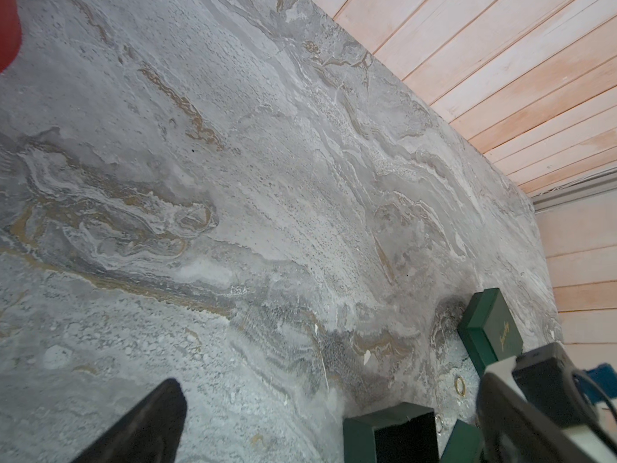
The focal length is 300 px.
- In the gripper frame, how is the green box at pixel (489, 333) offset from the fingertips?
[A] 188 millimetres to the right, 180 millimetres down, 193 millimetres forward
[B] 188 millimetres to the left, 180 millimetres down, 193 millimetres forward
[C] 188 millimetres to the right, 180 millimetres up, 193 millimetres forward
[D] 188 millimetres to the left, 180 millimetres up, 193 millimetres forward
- A
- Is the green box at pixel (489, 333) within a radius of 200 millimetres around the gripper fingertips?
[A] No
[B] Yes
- A
